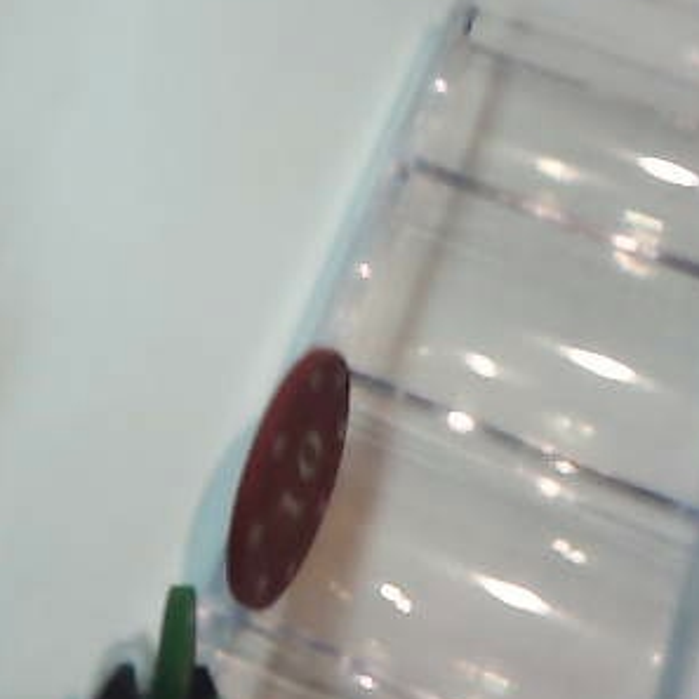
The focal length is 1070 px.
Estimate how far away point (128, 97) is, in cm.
20.3
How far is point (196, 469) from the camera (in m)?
0.174
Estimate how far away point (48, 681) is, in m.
0.161
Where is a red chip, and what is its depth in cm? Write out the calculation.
Position in the image: (300, 438)
Opposite edges: (251, 605), (326, 350)
Size in pixels = √((326 - 251)² + (605 - 350)²) = 266 px
Physical size ≈ 3.7 cm
Distance from the camera = focal length · physical size / size in pixels = 1070 · 3.7 / 266 = 14.9 cm
